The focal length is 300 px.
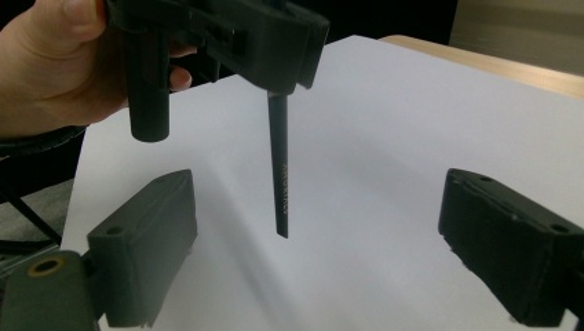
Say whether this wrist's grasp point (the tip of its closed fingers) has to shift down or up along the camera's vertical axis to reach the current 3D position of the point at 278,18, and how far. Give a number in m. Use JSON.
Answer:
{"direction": "up", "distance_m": 0.047}

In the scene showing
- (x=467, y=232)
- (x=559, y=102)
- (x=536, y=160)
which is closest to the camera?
(x=467, y=232)

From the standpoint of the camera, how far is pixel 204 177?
0.985 ft

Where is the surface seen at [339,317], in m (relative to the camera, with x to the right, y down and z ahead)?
(0.028, 0.088, 0.172)

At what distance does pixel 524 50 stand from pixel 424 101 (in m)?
1.366

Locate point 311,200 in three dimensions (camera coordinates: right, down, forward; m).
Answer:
(0.017, 0.030, 0.250)

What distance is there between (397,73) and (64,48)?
15.12 inches

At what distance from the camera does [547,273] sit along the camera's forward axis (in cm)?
6.3

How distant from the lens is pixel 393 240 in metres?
0.207

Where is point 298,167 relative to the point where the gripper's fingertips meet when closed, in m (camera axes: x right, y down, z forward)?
(-0.002, -0.004, 0.176)

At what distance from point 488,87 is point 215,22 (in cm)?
36.6

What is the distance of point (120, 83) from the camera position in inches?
7.34

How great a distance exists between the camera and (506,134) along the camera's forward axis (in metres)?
0.279

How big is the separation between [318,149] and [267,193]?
0.248 feet

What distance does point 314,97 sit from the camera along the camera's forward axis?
0.402 metres

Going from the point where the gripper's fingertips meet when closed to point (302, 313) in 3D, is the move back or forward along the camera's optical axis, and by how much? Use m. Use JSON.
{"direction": "forward", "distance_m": 0.064}

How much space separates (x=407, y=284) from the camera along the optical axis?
0.180 metres

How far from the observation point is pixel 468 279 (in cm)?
17.7

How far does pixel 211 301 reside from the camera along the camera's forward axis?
19.3 cm

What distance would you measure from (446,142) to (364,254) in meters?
0.152

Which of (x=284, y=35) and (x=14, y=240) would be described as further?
(x=14, y=240)

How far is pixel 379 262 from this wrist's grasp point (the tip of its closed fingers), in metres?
0.112

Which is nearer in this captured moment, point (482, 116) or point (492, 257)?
point (492, 257)

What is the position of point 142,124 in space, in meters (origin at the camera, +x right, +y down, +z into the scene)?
(-0.094, -0.025, 0.188)

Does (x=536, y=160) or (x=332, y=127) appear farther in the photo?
(x=332, y=127)

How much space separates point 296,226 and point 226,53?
159 millimetres

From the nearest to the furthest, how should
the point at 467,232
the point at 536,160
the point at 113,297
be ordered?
1. the point at 113,297
2. the point at 467,232
3. the point at 536,160
